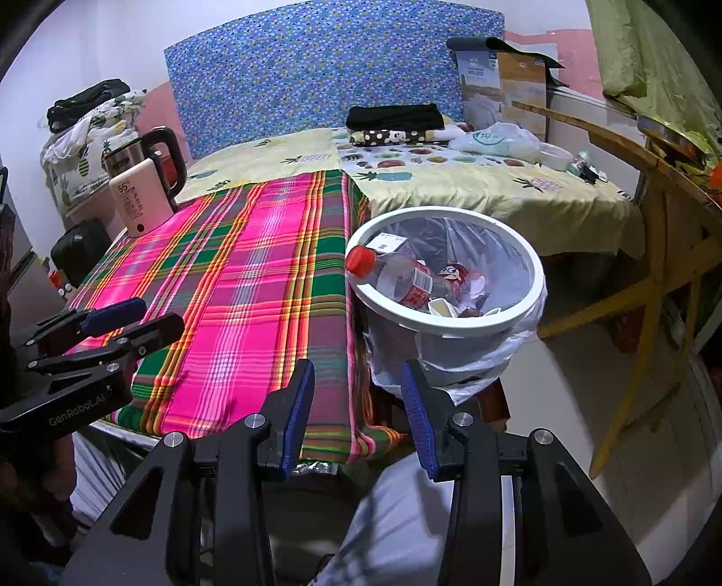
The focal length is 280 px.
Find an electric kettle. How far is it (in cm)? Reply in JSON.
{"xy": [143, 188], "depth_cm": 44.4}
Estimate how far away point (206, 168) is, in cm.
114.0
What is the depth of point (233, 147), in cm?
129.4
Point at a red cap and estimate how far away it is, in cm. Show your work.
Location: (362, 259)
Opposite edges: (353, 275), (367, 248)
Span in pixels = sqrt((367 - 353)^2 + (275 - 248)^2) = 30 px
Physical span ≈ 3.0 cm
Depth = focal length * physical span / span in pixels = 280 * 3.0 / 30 = 28.0 cm
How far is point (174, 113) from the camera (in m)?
1.120
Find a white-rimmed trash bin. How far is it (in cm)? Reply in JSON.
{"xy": [538, 276], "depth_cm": 26.5}
